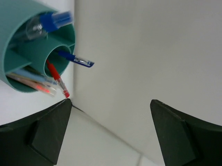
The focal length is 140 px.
1. Is the blue-capped tube at (52, 19) located at the right of the gripper, in this picture? Return a boolean.
False
2. Is the red pen at (55, 76) located at the right of the gripper, in this picture? Return a boolean.
False
3. Is the blue pen at (74, 59) located at the right of the gripper, in this picture? Return a boolean.
False
4. Is the round teal cup at (17, 52) located at the right of the gripper, in this picture? Return a boolean.
False
5. How far is the red pen at (55, 76) beyond where the jaws currently end, along the gripper axis? Roughly is fine.
74 millimeters
